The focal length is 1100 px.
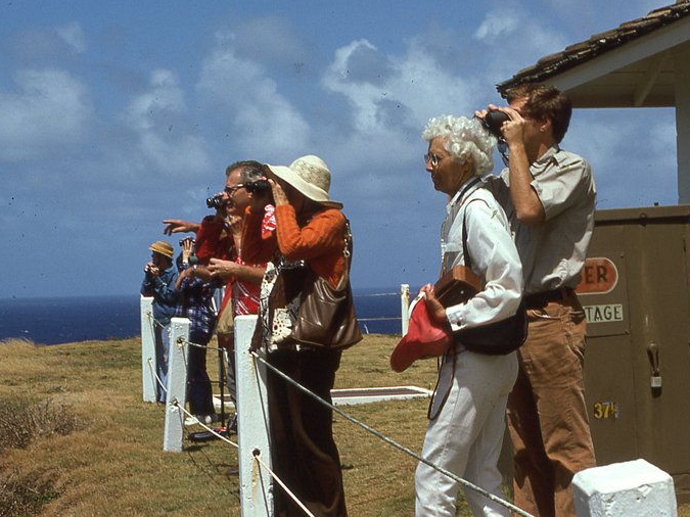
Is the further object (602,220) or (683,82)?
(683,82)

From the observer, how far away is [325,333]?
5.37 meters

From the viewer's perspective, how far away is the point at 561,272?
463 centimetres

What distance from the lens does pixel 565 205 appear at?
4.60 metres

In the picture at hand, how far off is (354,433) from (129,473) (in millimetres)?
2039

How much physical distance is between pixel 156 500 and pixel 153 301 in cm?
491

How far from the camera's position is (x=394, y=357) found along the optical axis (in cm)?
407

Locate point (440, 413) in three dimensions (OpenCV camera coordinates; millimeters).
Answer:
(344, 560, 3958)

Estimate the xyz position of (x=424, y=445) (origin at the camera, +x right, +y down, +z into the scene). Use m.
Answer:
(0.29, 0.69, 4.01)

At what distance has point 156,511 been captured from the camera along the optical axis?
280 inches

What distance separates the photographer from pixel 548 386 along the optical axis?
15.3 feet

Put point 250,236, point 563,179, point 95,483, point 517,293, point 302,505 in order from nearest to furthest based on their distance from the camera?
point 517,293, point 563,179, point 302,505, point 250,236, point 95,483

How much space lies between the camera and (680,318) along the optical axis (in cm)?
599

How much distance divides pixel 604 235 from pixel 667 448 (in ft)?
3.99

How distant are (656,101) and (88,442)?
6261 mm

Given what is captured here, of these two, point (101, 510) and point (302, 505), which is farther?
point (101, 510)

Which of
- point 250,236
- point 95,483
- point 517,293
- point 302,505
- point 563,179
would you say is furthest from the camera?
point 95,483

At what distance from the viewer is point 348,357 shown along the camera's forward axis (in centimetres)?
1718

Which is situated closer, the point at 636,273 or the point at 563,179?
the point at 563,179

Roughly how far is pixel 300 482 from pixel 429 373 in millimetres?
9047

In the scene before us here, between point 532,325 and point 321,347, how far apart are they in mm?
1206

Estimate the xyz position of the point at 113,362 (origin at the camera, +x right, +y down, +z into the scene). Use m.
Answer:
(-3.75, 1.68, 17.82)

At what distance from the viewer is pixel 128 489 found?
7871 mm
